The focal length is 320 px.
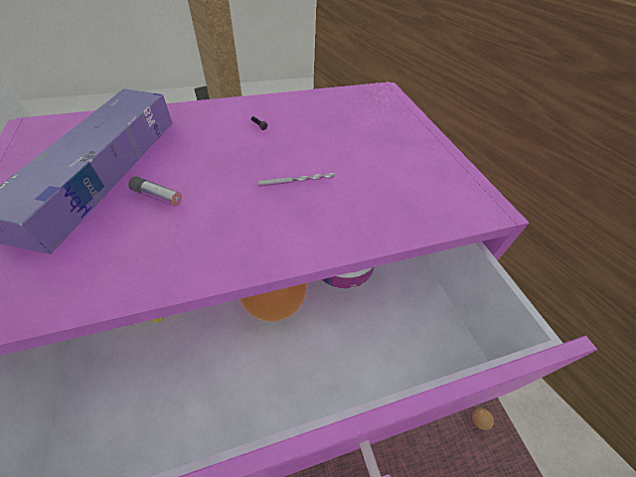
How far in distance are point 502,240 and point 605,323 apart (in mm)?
482

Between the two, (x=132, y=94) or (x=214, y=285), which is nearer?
(x=214, y=285)

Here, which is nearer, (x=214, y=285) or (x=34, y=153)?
(x=214, y=285)

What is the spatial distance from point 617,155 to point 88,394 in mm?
771

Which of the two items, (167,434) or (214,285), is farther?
(167,434)

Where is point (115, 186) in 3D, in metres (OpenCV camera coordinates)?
(-0.200, -0.052, 0.312)

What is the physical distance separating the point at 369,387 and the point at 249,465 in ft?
0.574

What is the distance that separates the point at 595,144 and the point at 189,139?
2.015 ft

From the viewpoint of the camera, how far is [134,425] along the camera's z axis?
30.2 cm

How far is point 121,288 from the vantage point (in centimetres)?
24.2

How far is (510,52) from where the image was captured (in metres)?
0.560

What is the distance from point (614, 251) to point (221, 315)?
0.653 meters

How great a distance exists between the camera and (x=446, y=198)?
1.065ft

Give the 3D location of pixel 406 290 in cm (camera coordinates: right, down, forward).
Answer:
(11.6, 6.8, 41.2)

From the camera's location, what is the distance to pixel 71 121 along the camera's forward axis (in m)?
0.379

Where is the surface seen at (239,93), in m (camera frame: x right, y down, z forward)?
(-0.368, -0.683, 1.492)

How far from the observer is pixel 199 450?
0.292 m

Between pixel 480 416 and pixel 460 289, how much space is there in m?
0.205

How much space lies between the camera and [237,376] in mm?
335

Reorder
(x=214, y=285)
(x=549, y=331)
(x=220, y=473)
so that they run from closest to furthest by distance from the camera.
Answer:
1. (x=220, y=473)
2. (x=214, y=285)
3. (x=549, y=331)

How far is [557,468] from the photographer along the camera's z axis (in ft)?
1.405

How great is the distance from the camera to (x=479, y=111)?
2.137 ft

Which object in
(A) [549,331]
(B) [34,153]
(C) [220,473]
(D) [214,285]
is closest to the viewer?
(C) [220,473]
